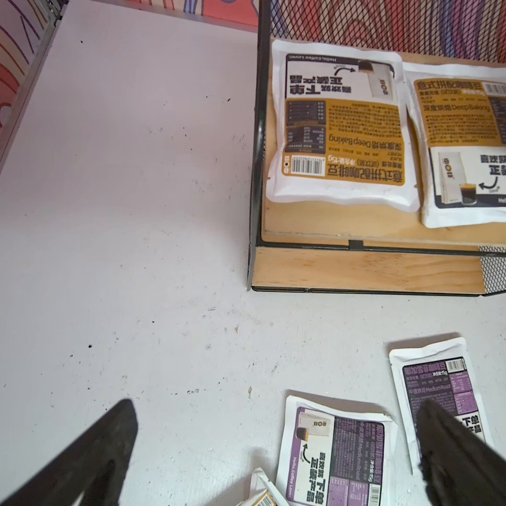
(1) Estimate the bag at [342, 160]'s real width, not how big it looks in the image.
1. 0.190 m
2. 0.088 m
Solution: 2
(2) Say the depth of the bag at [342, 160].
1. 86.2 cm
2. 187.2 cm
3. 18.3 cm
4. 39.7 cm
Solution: 3
